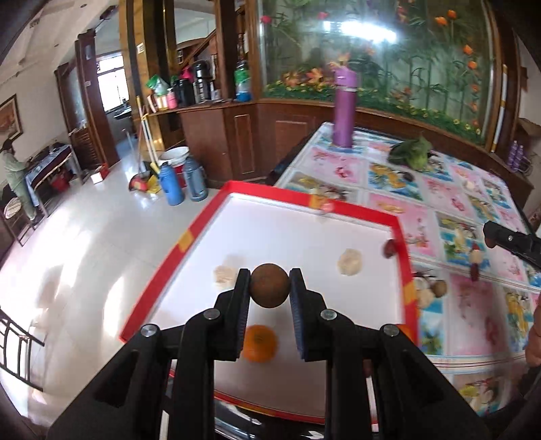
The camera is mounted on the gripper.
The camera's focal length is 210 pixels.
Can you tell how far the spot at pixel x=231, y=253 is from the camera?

Roughly 24.2 centimeters from the viewpoint.

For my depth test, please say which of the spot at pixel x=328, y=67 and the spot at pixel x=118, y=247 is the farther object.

The spot at pixel x=118, y=247.

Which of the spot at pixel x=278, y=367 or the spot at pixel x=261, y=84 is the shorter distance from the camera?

Pretty sure it's the spot at pixel x=278, y=367.

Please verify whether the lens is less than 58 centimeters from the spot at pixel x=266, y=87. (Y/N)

N

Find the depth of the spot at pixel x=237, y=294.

It's about 9.4 centimeters away.

